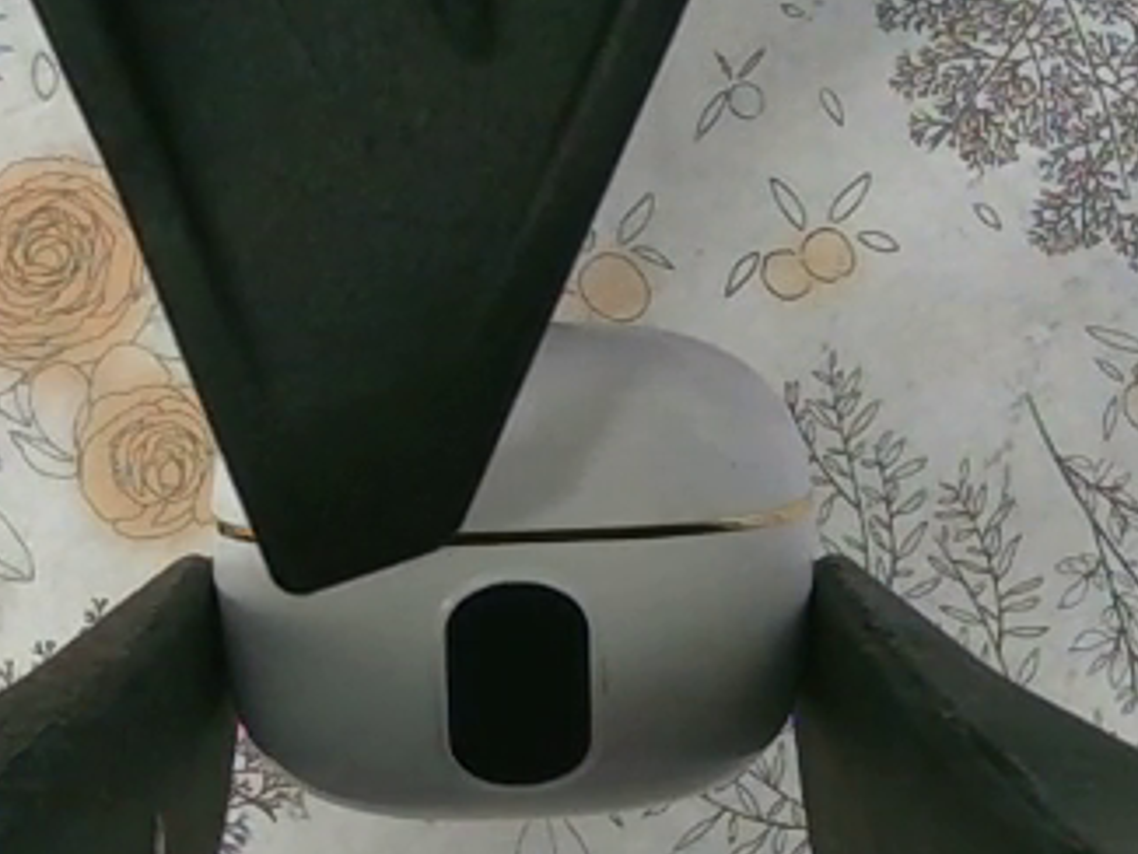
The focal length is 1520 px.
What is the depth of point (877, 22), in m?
0.27
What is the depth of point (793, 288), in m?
0.26
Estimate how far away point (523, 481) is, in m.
0.13
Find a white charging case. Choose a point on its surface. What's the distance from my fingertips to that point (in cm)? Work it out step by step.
Where the fingertips would meet: pixel (513, 592), depth ≈ 14.9 cm
White charging case: pixel (544, 670), depth ≈ 12.8 cm
Ahead = object depth - fingertip depth = 12.8 - 14.9 = -2.1 cm
Right of the fingertips ≈ 0.3 cm
Down from the fingertips ≈ 0.4 cm
Total distance = √(ahead² + right² + down²) = √((-2.1)² + 0.3² + 0.4²) = 2.2 cm
